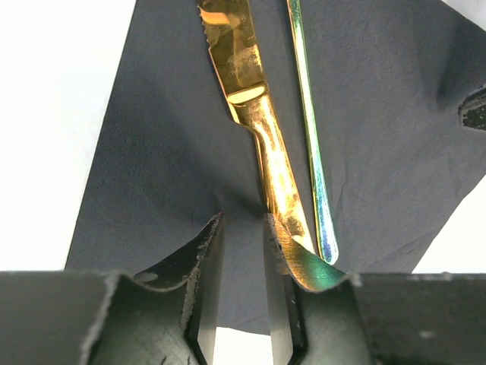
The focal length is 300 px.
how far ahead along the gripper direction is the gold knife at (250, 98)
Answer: Approx. 2.8 centimetres.
